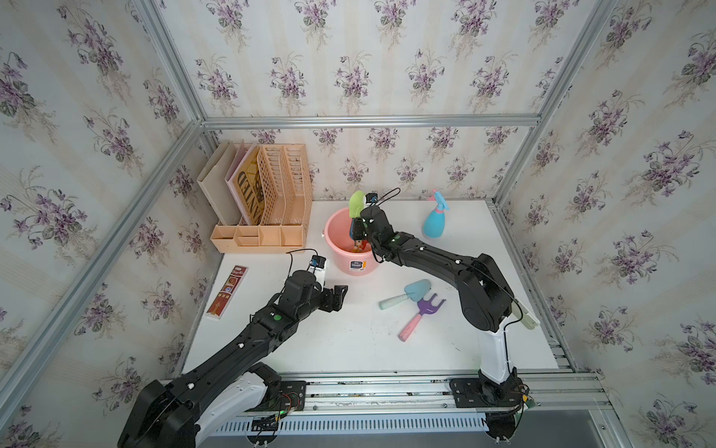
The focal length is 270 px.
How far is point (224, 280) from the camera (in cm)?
96.2
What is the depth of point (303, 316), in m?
0.658
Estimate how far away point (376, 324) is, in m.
0.884
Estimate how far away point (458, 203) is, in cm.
124.7
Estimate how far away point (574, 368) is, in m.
0.838
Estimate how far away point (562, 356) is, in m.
0.842
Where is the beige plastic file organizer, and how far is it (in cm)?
(284, 189), 107.9 cm
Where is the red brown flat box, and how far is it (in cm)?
(234, 280), 95.8 cm
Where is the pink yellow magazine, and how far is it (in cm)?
(244, 179), 94.0 cm
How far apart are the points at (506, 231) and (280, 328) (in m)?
1.020
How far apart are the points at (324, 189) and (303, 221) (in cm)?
18.8
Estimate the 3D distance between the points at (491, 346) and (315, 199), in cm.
91.4
